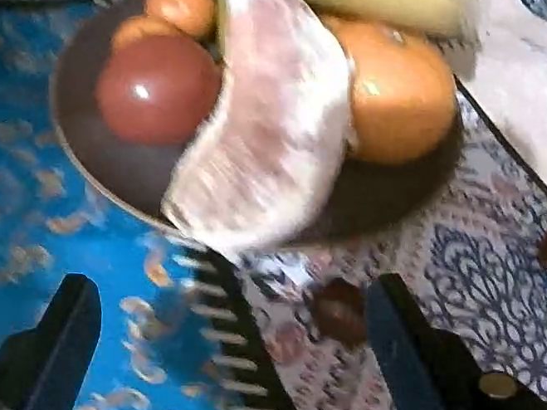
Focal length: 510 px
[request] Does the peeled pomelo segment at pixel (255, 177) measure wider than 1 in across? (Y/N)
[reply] Y
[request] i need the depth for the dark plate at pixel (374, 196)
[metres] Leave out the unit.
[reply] 0.204
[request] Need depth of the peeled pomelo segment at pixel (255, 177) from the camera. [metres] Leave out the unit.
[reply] 0.164
